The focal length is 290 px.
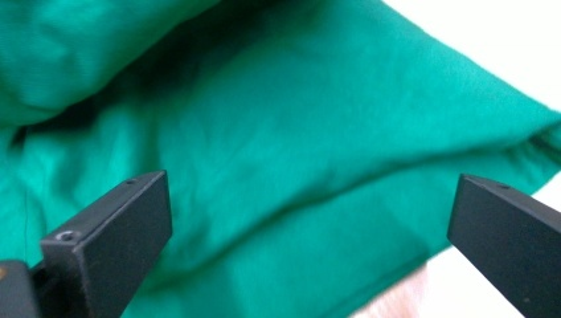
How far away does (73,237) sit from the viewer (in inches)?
1.98

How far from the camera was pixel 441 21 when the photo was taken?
181 mm

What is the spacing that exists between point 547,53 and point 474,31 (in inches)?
1.53

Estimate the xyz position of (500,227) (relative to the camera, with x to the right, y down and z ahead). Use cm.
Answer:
(5.1, 1.6, 6.7)

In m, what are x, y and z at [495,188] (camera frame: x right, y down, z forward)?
(0.052, 0.007, 0.069)

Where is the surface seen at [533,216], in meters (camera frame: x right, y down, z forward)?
(0.053, 0.012, 0.060)

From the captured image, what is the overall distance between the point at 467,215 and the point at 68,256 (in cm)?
8.9

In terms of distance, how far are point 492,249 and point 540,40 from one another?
0.552 feet

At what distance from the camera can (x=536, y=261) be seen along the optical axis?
0.06 meters

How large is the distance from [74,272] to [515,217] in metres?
0.09

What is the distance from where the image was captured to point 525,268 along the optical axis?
0.203ft

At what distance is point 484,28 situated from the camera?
175 mm

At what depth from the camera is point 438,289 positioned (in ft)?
0.33

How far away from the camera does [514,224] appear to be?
64mm

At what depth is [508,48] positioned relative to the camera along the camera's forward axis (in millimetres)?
165

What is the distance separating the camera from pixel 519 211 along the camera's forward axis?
63mm
